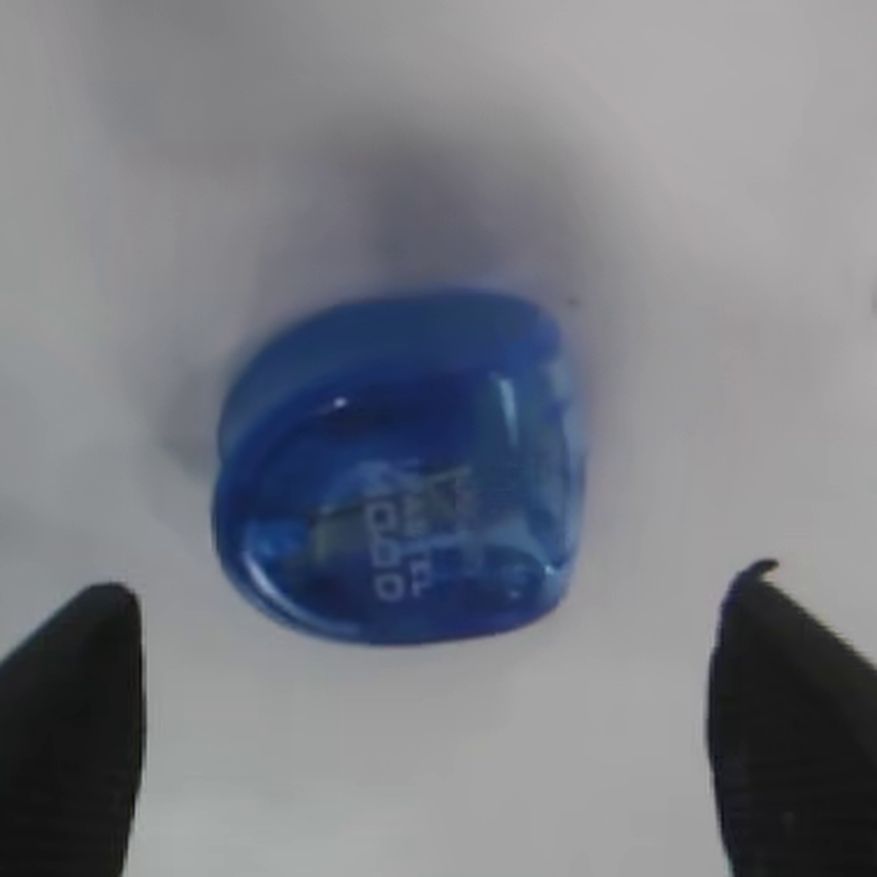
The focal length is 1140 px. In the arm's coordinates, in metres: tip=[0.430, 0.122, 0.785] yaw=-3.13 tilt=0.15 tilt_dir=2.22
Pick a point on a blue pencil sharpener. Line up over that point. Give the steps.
Blue pencil sharpener: pixel (408, 459)
Going straight down, the gripper lands at: (427, 641)
Offset right in the image ~ -0.002 m
Offset up in the image ~ 0.023 m
Image right, in the arm's axes = (cos(yaw), sin(yaw)) = (cos(-3.13), sin(-3.13)) = (-1.000, -0.012)
Image up, in the arm's axes = (-sin(yaw), cos(yaw)) = (0.012, -1.000)
Move = offset right * image right + offset up * image up = -0.002 * (-1.000, -0.012) + 0.023 * (0.012, -1.000) = (0.002, -0.023) m
New position = tip + move = (0.430, 0.122) + (0.002, -0.023) = (0.432, 0.099) m
Length of the move = sqrt(0.002**2 + (-0.023)**2) = 0.023 m
Lined up already (within 0.02 m)? 0.023 >= 0.02, so no
